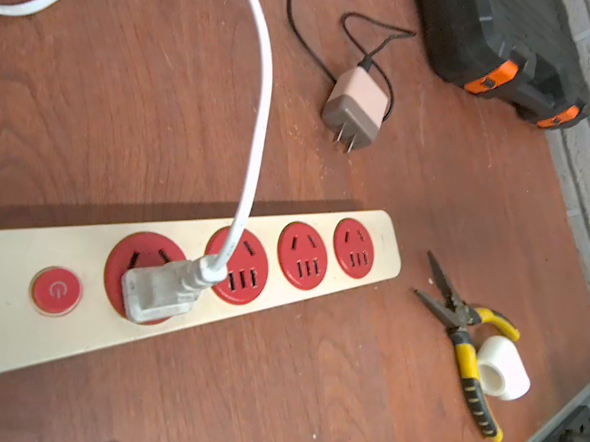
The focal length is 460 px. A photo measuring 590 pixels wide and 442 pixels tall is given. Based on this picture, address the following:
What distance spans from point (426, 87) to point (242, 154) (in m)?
0.256

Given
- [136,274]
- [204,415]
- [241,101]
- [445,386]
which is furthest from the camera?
[445,386]

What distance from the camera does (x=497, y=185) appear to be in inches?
20.80

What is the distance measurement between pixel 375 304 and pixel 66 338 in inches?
8.27

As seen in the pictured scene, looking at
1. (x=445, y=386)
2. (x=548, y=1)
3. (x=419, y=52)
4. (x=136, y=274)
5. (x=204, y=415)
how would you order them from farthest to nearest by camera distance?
(x=548, y=1)
(x=419, y=52)
(x=445, y=386)
(x=204, y=415)
(x=136, y=274)

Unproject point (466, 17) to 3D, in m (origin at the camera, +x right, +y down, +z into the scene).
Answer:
(0.171, -0.188, 0.429)

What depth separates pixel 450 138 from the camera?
0.469m

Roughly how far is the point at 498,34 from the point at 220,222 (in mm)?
349

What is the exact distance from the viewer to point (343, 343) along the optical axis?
308 mm

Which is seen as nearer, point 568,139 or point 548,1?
point 548,1

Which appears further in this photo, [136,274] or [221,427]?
[221,427]

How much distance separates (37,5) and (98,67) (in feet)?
0.109

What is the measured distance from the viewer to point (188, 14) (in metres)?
0.277

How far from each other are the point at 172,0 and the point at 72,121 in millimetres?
96

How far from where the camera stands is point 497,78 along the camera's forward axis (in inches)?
18.77

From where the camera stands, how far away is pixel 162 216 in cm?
24.2

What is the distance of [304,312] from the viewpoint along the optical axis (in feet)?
0.954

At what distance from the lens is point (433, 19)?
46.0 cm

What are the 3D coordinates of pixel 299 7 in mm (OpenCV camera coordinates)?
(5, -153, 347)

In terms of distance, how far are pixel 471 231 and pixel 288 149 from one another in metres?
0.244

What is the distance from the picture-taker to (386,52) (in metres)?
0.417

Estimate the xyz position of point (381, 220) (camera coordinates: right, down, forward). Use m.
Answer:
(0.062, -0.001, 0.317)
